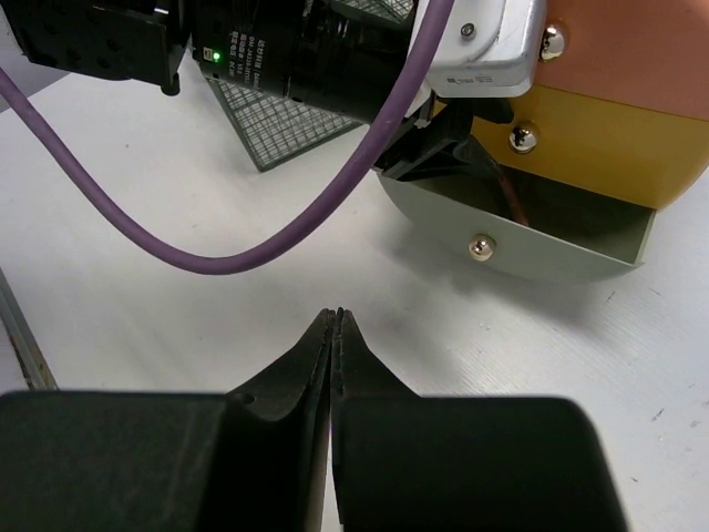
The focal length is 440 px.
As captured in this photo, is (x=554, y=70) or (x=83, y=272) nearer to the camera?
(x=554, y=70)

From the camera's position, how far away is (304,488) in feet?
0.206

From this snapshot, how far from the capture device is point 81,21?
19.7cm

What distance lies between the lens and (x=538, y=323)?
0.386 metres

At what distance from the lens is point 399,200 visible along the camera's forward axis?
1.271 ft

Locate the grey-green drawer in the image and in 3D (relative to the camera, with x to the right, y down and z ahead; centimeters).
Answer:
[521,238], at (13.0, -2.6, 33.9)

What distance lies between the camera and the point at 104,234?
0.517 meters

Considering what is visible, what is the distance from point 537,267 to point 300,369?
31.1 cm

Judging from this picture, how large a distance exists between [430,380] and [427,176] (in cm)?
17.5

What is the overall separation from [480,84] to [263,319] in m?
0.309

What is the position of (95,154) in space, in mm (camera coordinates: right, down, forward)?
(-360, -164, 596)

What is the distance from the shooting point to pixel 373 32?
21.9 centimetres

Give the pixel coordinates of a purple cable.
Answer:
[222, 261]

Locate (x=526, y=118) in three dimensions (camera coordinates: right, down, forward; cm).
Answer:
(12.3, -11.1, 30.9)

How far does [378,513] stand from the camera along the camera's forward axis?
0.095ft

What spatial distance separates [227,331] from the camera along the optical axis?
42.6 centimetres

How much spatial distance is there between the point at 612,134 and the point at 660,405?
0.706 feet

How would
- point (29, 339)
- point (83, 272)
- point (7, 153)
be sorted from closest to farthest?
1. point (29, 339)
2. point (83, 272)
3. point (7, 153)

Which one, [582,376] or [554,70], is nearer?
[554,70]
